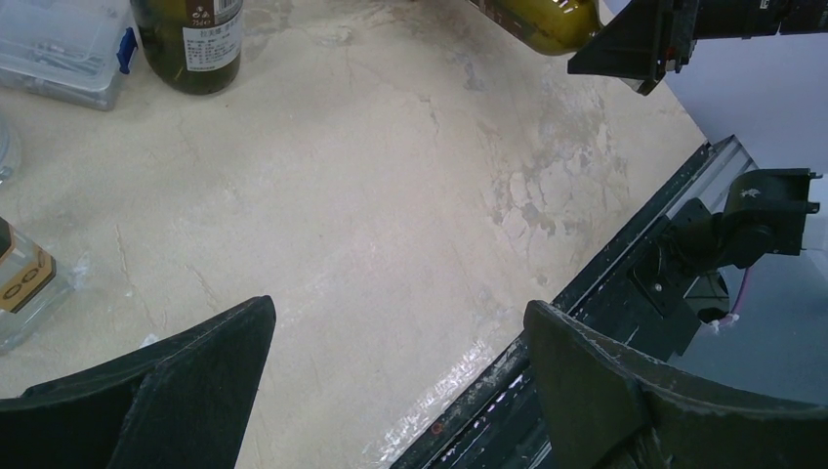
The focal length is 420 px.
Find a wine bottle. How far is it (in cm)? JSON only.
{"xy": [187, 28], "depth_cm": 29.0}
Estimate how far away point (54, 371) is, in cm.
27.0
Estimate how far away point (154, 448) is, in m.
0.080
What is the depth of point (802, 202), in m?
0.397
